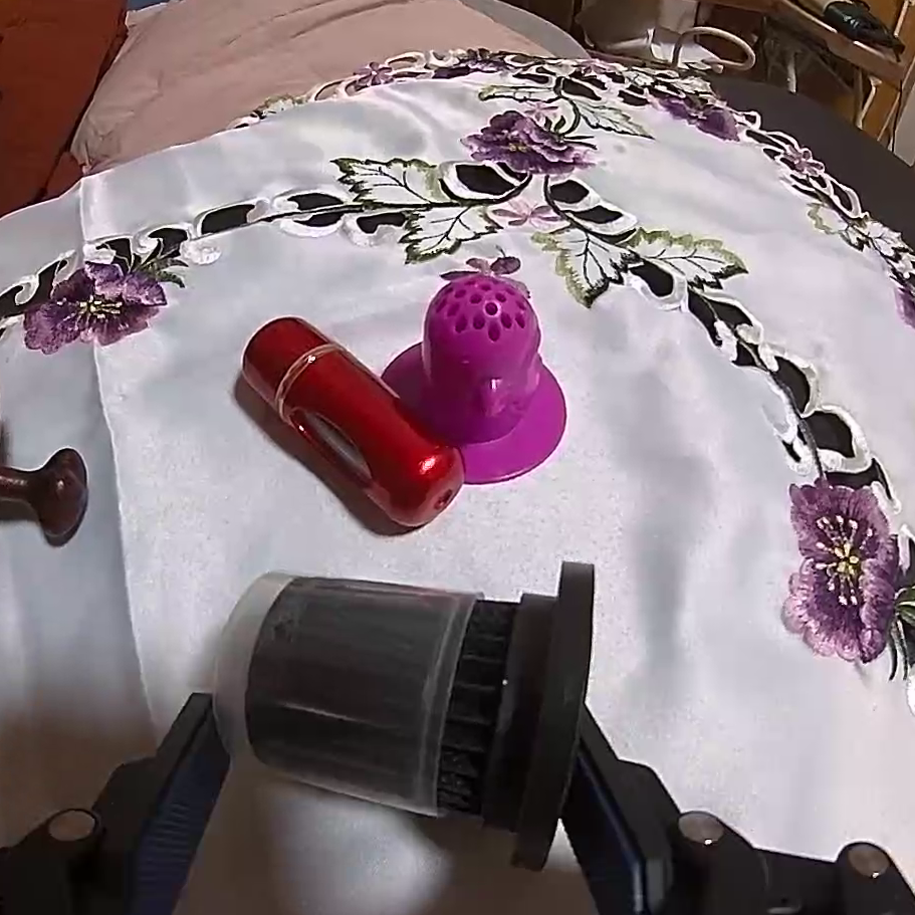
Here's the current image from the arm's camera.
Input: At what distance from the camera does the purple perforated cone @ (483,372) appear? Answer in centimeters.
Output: 14.8 centimeters
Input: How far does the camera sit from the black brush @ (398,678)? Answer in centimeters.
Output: 9.8 centimeters
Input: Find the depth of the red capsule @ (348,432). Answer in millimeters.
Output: 155 millimeters
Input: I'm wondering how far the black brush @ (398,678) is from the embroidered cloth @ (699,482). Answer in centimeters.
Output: 11.7 centimeters
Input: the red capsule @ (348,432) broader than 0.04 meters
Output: Nope
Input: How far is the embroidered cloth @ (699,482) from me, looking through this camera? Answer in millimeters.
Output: 162 millimeters
